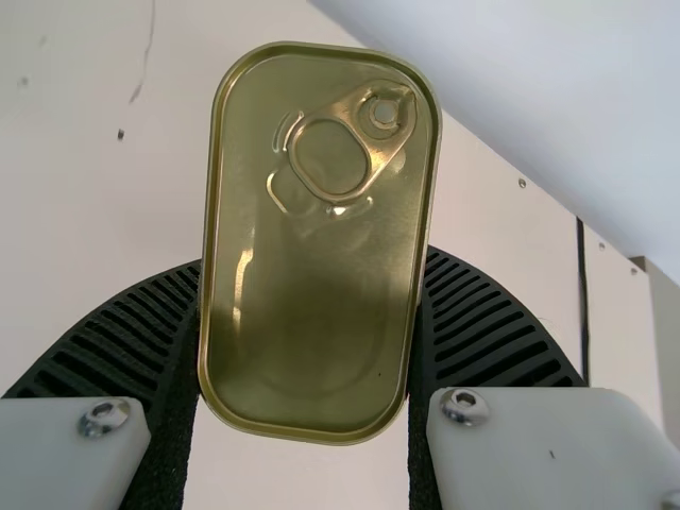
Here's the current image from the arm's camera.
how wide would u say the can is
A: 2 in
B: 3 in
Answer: A
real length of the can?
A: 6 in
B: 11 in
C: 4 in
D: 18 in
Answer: C
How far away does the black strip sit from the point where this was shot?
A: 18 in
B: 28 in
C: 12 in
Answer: B
